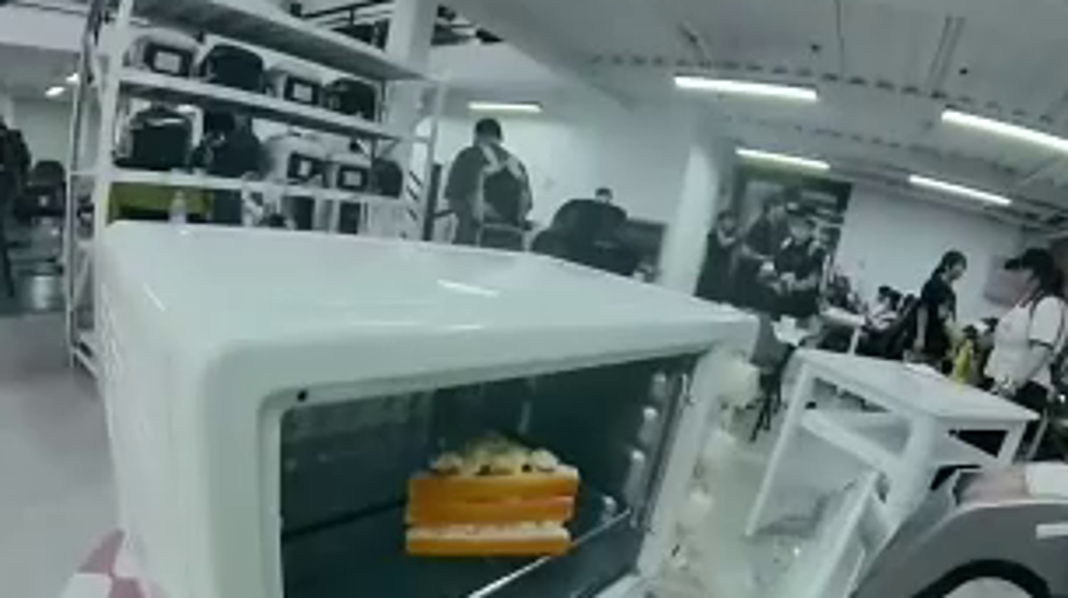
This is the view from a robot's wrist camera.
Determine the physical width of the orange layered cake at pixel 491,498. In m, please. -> It measures about 0.075 m.
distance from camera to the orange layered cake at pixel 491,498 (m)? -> Close to 0.328 m.
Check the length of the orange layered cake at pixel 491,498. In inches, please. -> Looks like 4.3 in.
